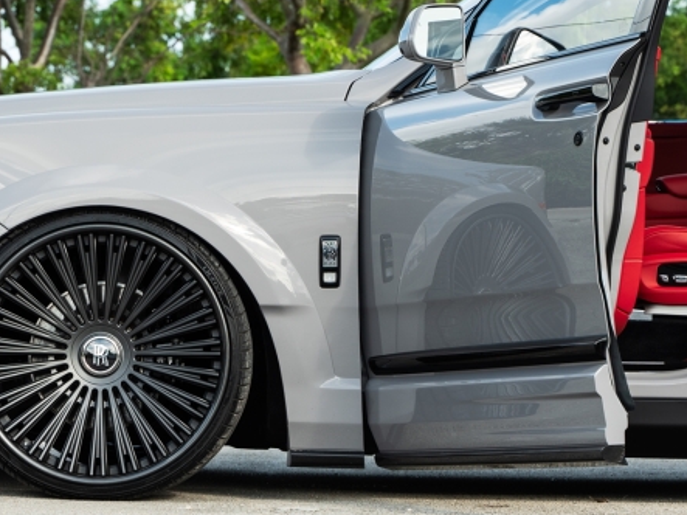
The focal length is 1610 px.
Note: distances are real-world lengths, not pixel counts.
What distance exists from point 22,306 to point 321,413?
1022 mm

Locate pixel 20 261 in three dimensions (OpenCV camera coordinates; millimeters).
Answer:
(-1031, 13, 5096)

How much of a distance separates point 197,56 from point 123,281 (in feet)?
86.3

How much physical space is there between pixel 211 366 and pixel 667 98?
155ft

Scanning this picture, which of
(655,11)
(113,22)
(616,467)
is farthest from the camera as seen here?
(113,22)

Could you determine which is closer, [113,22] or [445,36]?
[445,36]

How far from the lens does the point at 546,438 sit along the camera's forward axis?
15.9ft

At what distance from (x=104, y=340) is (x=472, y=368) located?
1164 millimetres

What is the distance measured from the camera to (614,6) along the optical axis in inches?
192

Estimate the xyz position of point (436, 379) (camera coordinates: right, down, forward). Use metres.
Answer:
(0.29, 0.38, 4.99)

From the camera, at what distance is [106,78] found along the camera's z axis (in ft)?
99.3

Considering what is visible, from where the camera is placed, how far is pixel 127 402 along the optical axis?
506 cm

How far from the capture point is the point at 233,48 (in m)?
31.1

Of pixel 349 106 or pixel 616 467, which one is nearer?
pixel 349 106

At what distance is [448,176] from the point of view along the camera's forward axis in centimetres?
492

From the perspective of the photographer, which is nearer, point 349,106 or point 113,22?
point 349,106

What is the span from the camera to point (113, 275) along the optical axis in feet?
16.7

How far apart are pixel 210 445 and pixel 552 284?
119 cm

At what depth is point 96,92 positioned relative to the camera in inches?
212

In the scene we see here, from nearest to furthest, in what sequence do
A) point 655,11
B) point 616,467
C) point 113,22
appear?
point 655,11
point 616,467
point 113,22

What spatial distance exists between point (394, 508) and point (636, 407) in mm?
839

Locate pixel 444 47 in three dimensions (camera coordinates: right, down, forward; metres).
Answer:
(0.31, -0.65, 4.99)

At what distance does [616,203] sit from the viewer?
15.8 ft
